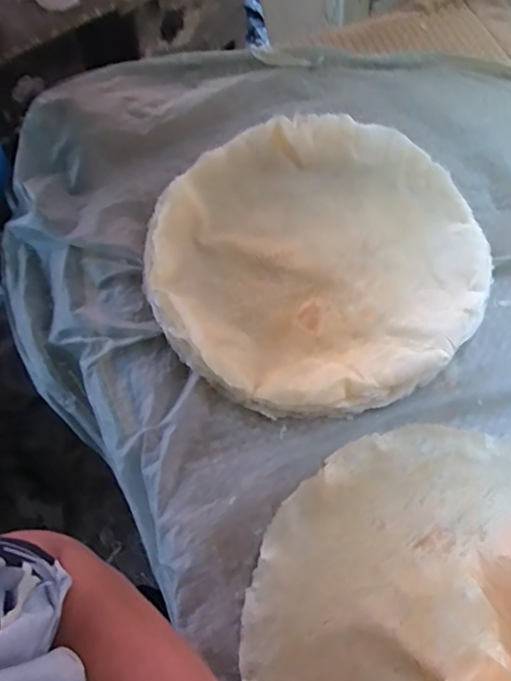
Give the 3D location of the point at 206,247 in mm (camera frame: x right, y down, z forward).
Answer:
(-54, -103, 564)

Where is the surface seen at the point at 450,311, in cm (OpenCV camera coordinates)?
(19.4, -2.9, 50.9)

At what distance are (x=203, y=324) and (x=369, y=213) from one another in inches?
9.18

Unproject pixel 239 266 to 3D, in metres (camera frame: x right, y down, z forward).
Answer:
(-0.017, -0.081, 0.559)

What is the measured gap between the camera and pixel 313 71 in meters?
0.712

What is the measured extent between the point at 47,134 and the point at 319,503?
1.765 ft

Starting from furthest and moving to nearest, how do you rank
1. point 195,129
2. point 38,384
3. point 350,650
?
point 195,129
point 38,384
point 350,650

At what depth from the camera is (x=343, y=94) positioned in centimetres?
70.5

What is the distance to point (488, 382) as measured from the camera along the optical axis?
0.502m

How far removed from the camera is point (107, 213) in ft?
1.998

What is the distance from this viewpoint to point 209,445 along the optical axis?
19.29 inches

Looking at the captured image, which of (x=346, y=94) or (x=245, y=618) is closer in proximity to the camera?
(x=245, y=618)

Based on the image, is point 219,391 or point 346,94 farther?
point 346,94

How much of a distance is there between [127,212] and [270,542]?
0.401 metres

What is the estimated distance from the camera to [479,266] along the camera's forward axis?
53.4 centimetres

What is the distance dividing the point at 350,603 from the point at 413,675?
6.7 centimetres

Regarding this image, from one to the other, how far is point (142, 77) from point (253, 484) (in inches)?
21.88

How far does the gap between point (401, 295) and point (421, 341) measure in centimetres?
5.7

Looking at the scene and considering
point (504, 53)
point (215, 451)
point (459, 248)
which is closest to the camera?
point (215, 451)

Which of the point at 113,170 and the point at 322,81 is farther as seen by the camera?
the point at 322,81

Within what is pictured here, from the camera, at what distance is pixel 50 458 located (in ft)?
4.133

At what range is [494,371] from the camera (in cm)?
50.8

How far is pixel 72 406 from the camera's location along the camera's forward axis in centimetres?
58.9
